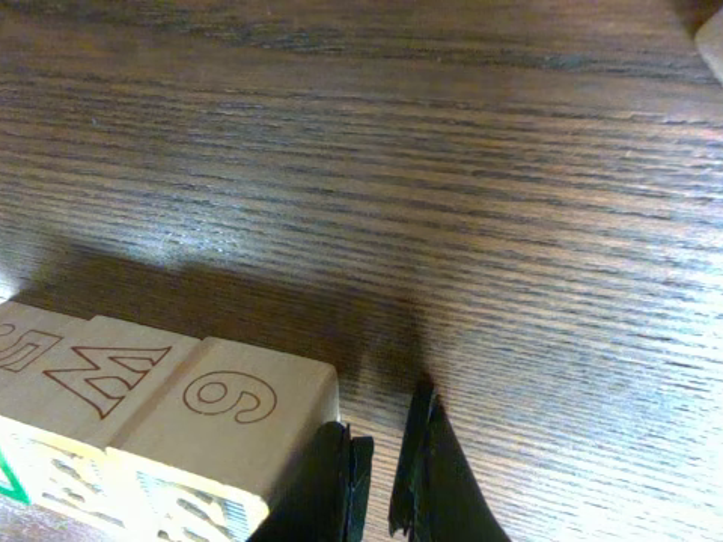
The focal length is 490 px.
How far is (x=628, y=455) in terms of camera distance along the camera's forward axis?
0.282 ft

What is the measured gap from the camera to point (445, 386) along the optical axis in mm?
91

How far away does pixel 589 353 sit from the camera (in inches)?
3.07

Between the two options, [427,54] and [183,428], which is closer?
[427,54]

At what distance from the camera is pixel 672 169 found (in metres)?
0.061

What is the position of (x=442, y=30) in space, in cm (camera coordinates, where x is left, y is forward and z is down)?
(-1.0, 6.1, -3.0)

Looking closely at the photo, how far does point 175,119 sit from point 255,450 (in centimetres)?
5.6

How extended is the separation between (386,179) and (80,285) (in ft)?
0.257

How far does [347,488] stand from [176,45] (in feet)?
0.236

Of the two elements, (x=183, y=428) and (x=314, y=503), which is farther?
(x=183, y=428)

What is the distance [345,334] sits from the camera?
0.092 metres

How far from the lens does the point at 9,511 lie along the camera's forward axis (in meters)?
0.208

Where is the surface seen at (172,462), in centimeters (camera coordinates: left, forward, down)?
(3.1, 7.8, 3.1)

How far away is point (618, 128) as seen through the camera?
2.39 inches

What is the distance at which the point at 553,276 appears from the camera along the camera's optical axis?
0.073m

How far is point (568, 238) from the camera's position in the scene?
70mm

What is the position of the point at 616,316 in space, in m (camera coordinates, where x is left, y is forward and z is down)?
(-0.038, 0.074, 0.007)

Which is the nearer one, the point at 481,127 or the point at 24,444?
the point at 481,127

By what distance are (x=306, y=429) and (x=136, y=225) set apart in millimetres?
51

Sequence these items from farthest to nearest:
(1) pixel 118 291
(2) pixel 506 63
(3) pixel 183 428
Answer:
(1) pixel 118 291, (3) pixel 183 428, (2) pixel 506 63

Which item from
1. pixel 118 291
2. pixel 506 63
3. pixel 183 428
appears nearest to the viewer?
pixel 506 63

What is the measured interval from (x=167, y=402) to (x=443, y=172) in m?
0.063

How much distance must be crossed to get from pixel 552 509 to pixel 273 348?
0.065 metres
